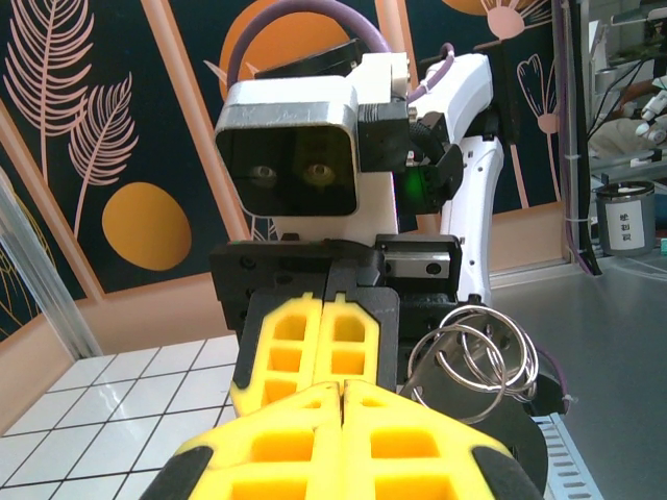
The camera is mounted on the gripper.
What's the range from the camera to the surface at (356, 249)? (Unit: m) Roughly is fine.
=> 0.16
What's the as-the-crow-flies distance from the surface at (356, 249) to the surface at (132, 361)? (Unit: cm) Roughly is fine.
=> 77
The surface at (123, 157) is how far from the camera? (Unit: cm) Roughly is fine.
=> 74
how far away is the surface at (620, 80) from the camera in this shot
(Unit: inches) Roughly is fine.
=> 24
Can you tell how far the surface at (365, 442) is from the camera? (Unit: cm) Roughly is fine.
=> 7
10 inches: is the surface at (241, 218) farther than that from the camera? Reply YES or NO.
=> YES
